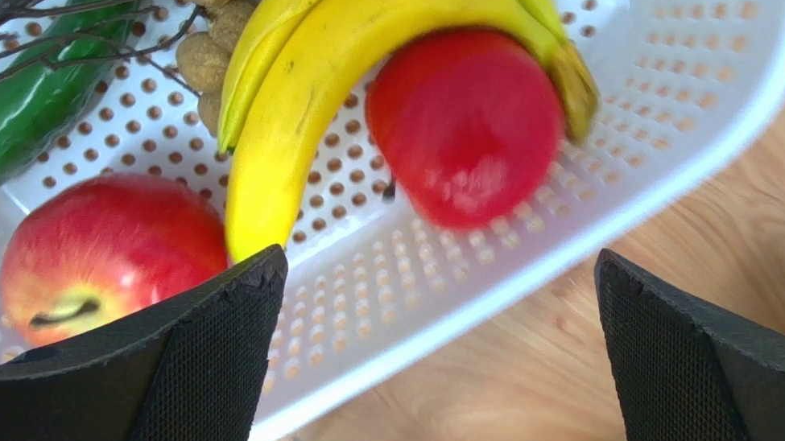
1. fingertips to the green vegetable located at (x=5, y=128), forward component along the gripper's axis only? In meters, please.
0.069 m
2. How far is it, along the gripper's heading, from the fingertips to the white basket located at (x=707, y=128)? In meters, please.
0.065 m
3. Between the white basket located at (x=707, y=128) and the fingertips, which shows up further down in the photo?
the fingertips
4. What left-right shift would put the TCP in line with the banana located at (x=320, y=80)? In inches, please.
left 1.7 in
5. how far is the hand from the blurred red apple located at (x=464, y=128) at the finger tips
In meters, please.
0.056 m
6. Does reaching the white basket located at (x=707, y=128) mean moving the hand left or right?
right
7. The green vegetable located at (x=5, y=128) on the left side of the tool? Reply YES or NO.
YES
